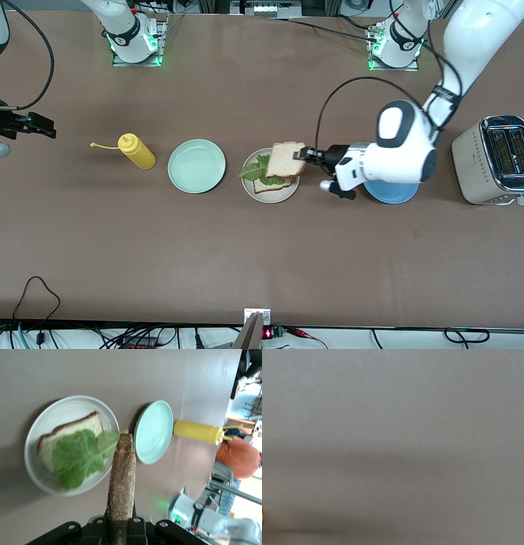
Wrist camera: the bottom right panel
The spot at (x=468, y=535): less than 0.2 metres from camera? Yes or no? no
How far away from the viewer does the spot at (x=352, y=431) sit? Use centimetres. 49.8 centimetres.
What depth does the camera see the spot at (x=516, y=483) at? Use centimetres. Its depth is about 54.4 centimetres.
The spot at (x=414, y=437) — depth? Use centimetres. Roughly 51.2 centimetres from the viewpoint.
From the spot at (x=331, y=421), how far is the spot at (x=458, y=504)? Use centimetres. Straight line: 21.0 centimetres.
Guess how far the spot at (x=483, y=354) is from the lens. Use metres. Looks like 0.510 metres.
